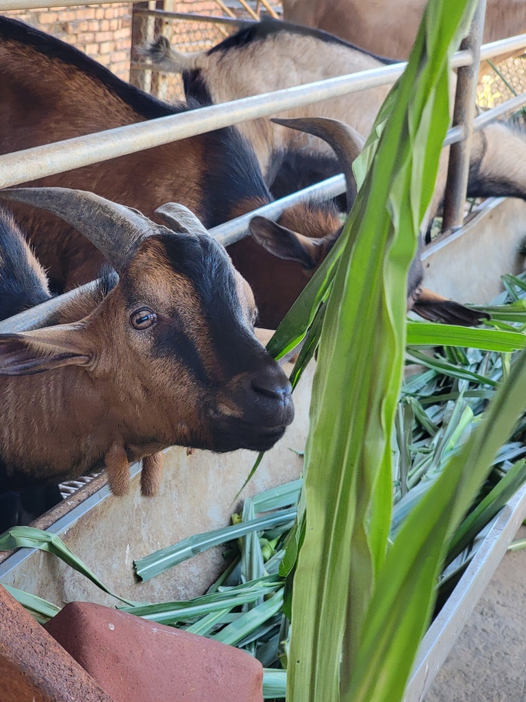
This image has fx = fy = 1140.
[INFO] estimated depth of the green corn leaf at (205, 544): 1.4 metres.
